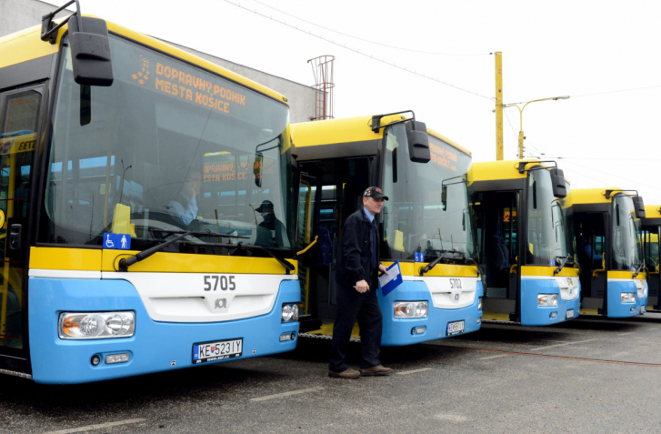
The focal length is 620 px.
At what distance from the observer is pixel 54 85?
446cm

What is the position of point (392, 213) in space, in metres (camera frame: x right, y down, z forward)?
(0.71, -0.04, 7.16)

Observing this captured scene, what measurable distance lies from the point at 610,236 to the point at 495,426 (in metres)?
9.17

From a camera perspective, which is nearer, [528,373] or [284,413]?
[284,413]

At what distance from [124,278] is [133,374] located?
0.71 meters

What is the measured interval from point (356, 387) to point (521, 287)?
15.4ft

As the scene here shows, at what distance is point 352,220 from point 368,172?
0.97 meters

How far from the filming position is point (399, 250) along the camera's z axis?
7.22 metres

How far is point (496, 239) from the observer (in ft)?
35.1

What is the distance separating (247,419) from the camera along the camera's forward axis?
4730 millimetres

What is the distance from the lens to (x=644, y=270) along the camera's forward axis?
13.6 meters

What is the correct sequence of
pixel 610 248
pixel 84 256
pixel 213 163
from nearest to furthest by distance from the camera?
pixel 84 256, pixel 213 163, pixel 610 248

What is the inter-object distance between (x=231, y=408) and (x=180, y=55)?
3020 millimetres

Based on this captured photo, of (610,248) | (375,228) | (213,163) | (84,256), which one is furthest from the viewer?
(610,248)

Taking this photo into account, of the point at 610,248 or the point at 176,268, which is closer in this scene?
the point at 176,268

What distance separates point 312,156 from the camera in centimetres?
808

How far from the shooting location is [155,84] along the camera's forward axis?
507cm

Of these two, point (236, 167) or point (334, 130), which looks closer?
point (236, 167)

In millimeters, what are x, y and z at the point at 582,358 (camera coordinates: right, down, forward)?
(3401, 1903, 8398)

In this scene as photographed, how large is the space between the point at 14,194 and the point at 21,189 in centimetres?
11

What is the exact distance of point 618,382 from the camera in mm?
6520

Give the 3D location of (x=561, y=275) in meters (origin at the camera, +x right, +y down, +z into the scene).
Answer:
(3.84, 0.97, 10.35)

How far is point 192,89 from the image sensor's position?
5395 millimetres
